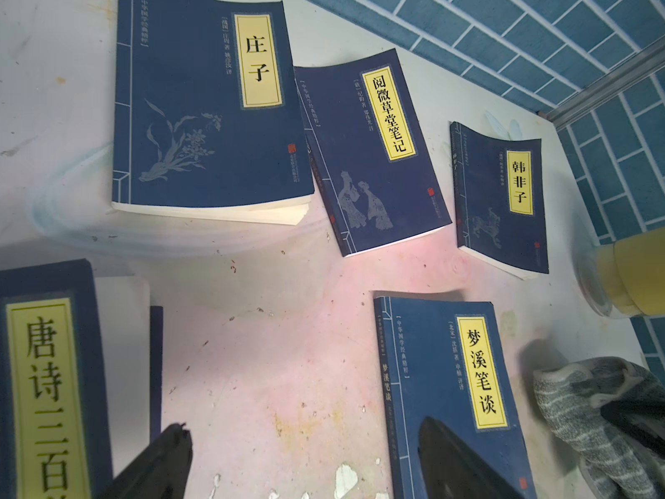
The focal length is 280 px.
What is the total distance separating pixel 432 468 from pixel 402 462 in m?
0.157

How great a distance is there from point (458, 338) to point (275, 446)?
0.614 ft

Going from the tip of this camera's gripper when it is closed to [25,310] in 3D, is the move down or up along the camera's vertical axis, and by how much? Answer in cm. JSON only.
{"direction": "up", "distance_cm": 3.4}

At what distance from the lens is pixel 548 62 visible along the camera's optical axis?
542 mm

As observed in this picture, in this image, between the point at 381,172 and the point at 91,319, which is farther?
the point at 381,172

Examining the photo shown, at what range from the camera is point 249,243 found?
206 mm

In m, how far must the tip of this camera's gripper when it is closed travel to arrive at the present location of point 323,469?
0.124

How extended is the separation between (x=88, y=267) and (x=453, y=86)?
506 millimetres

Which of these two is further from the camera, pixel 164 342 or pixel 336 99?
pixel 336 99

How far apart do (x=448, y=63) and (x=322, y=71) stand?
0.309 m

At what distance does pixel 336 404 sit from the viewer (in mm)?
202

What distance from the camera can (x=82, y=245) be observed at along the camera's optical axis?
0.150 m

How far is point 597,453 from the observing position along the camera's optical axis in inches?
11.31

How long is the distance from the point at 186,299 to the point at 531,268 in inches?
15.32

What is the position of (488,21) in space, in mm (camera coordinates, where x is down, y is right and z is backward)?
(-305, 220, -448)

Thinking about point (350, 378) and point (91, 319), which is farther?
point (350, 378)

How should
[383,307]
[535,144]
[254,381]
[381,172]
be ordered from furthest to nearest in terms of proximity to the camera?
[535,144]
[381,172]
[383,307]
[254,381]

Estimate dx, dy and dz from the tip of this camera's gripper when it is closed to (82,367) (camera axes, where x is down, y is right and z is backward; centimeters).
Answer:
(-1.3, -8.8, -0.5)

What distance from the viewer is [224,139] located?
0.654 feet

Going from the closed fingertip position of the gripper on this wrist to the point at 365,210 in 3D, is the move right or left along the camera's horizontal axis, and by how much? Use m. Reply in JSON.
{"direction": "right", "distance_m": 0.038}

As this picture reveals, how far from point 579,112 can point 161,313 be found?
0.830 metres

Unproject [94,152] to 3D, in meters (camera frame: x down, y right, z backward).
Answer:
(-0.059, -0.154, -0.169)

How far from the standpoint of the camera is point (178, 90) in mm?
199

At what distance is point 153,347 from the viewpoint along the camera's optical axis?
0.144m

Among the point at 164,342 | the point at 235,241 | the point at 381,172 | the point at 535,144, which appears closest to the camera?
the point at 164,342

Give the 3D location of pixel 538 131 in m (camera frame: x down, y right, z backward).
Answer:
(-0.205, 0.380, -0.583)

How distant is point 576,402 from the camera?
12.09 inches
